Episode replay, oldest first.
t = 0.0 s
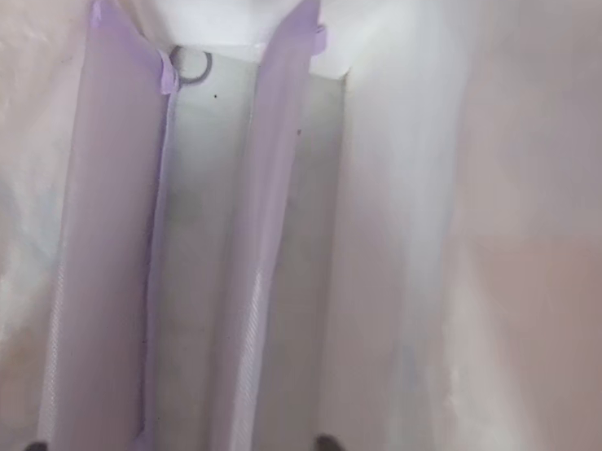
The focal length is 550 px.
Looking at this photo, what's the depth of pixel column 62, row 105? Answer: Roughly 7.0 inches.
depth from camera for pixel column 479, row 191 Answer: Roughly 5.7 inches.
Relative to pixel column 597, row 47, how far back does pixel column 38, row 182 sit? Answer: Roughly 2.9 inches.
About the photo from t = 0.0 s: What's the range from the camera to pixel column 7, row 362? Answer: Roughly 7.9 inches.
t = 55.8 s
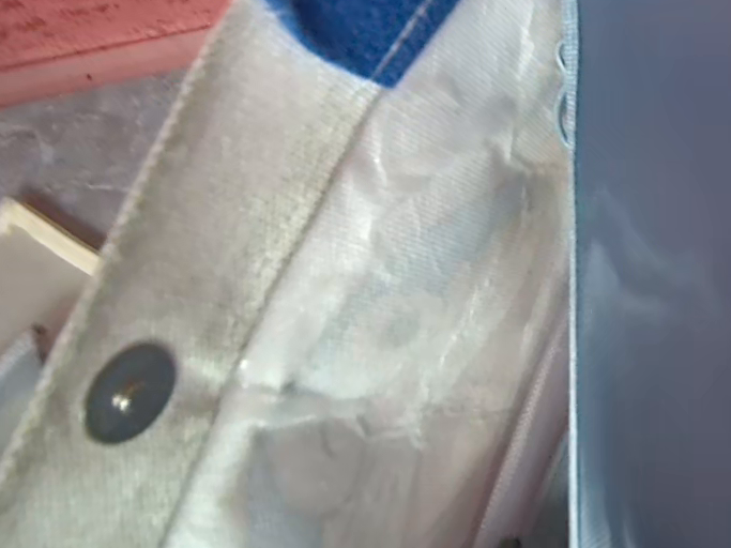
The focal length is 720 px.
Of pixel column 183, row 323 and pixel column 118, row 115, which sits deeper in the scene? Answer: Pixel column 118, row 115.
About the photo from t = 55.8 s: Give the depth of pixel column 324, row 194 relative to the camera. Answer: Roughly 5.1 inches.
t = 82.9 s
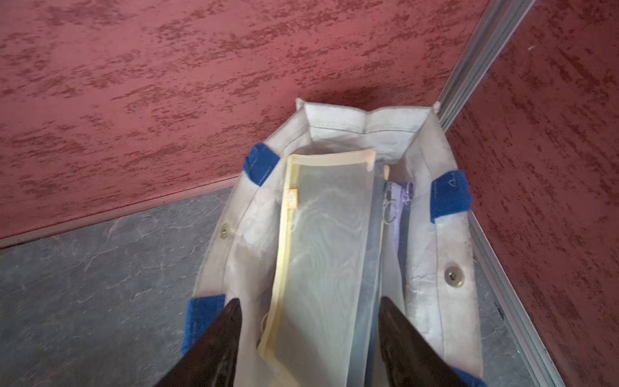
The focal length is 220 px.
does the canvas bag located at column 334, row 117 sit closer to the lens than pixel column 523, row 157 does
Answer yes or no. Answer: Yes.
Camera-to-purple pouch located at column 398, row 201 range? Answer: Roughly 8.8 inches.
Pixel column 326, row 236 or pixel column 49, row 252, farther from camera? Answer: Pixel column 49, row 252.
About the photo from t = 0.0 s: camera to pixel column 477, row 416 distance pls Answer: Roughly 5.4 inches.
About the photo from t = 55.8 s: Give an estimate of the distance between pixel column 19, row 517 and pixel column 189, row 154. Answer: Roughly 2.0 inches.
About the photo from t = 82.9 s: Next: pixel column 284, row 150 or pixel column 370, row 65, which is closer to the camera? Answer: Pixel column 284, row 150.
